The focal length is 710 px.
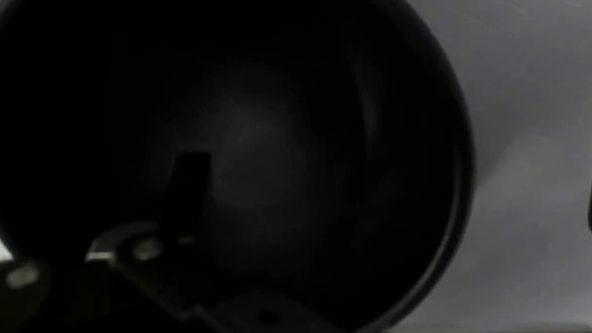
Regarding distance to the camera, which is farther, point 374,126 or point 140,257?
point 374,126

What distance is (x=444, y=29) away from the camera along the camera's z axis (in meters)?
0.207

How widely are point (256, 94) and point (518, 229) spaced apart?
0.332ft

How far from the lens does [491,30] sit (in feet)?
0.673

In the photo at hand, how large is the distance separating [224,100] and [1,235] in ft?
0.232

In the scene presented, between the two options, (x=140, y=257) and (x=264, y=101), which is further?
(x=264, y=101)

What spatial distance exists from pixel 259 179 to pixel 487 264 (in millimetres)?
89

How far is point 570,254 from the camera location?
0.798ft

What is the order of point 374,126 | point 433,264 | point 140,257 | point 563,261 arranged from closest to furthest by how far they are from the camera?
point 140,257, point 433,264, point 374,126, point 563,261

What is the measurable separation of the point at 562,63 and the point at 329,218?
0.082 metres

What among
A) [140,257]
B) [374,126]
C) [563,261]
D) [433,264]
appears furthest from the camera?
[563,261]

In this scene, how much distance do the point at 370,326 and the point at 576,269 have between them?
9.8 cm

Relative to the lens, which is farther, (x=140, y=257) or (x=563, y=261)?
(x=563, y=261)

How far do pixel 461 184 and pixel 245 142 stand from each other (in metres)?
0.074

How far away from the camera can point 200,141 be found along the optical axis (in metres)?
0.211

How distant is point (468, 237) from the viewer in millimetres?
245

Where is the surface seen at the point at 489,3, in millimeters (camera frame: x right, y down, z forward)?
(56, -47, 201)

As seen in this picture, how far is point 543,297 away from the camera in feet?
0.834

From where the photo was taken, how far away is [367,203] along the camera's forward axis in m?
0.203

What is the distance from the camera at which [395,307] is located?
0.593ft

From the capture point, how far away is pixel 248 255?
0.711 feet

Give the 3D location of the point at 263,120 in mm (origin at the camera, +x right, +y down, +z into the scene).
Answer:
(-10, -14, 208)

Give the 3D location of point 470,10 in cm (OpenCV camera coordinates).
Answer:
(5.0, -4.5, 20.3)
